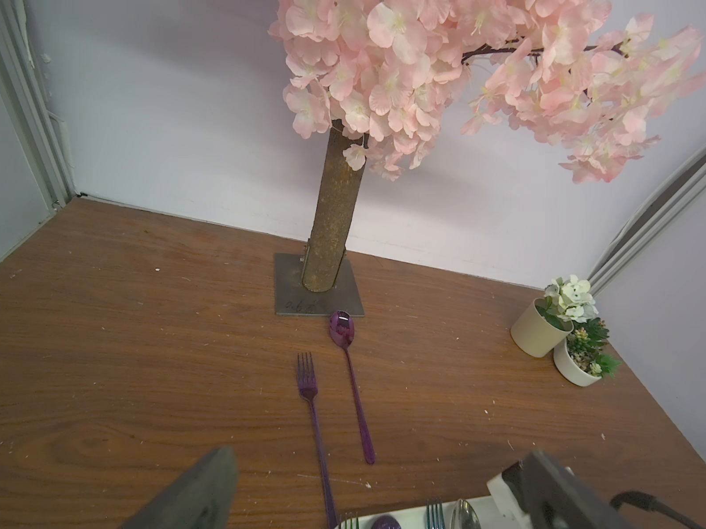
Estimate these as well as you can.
How far back from the lens is the surface at <503, 367>? Measure in cm. A rough figure will do. Format: JSON
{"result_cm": 54}

Camera distance of the surface at <164, 283>? Measure in cm. A rough figure will do. Format: JSON
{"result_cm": 47}

Tell me how far into the scene the surface at <684, 393> sits, measured from the camera. Measure in cm. A rough figure will do. Format: JSON
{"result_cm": 57}

How far back from the lens is the surface at <680, 444>? Measure in cm. A rough figure will do. Format: JSON
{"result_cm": 52}

How big is the depth gap between the surface at <125, 139> and the surface at <105, 417>? Measure in cm. A rough figure will do. Format: JSON
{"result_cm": 22}

How far apart are the surface at <125, 139> and the surface at <680, 444> in real space, point to point? Measure in cm. A rough figure will do. Format: JSON
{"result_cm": 116}

Give me the direct distance from the surface at <503, 367> to the surface at <105, 417>. Measure in cm. A rough figure will do. Format: JSON
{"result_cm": 59}

